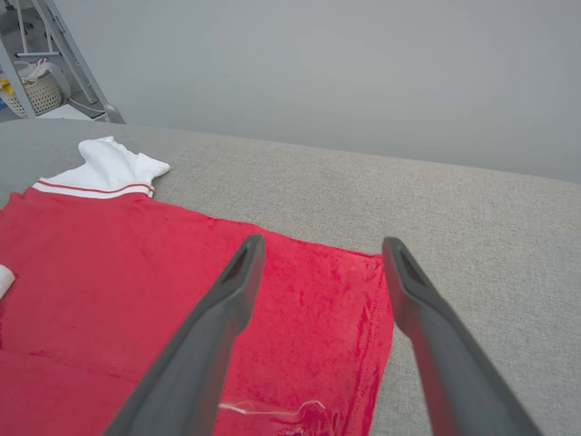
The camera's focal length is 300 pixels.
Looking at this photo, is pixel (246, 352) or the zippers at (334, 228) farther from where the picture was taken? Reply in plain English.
I can't find the zippers in this picture.
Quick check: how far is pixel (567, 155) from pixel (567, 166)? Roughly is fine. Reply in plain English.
~2 cm
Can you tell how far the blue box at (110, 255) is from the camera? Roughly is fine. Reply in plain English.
This photo doesn't show any blue box.
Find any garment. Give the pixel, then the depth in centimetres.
(138, 272), 26 cm
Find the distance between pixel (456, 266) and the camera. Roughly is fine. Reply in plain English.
Maybe 24 cm.
